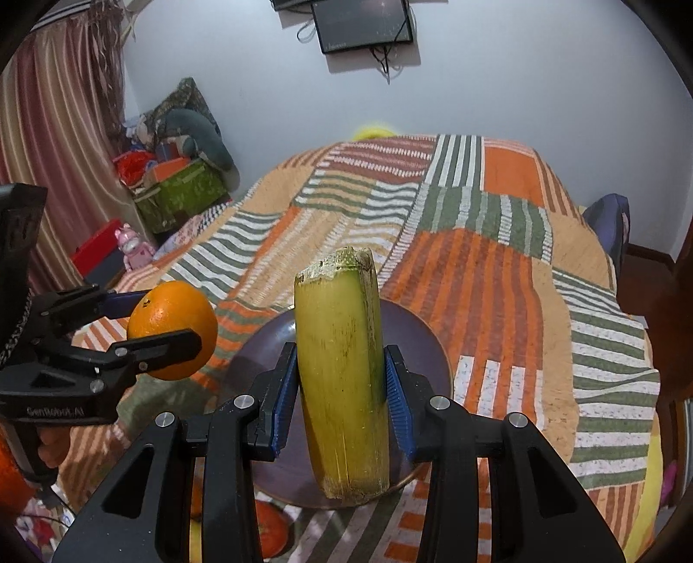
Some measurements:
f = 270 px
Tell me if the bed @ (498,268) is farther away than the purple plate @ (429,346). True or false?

true

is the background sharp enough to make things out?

Yes, it's a bit soft and grainy, but the main shapes in the background are still easy to make out.

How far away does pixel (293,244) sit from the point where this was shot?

0.367 m

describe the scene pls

A black gripper in the foreground holds a long yellow-green piece of produce upright over a dark round plate on a striped patchwork cover. On the left, a second black gripper is by an orange, with part of a hand below it. Behind are a pale wall, a striped curtain and a pile of assorted items.

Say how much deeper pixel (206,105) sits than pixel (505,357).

0.981 m

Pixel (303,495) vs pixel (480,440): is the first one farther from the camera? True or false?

true

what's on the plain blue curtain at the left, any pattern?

The curtain isn't plain blue; it has vertical stripes in reddish and tan tones.

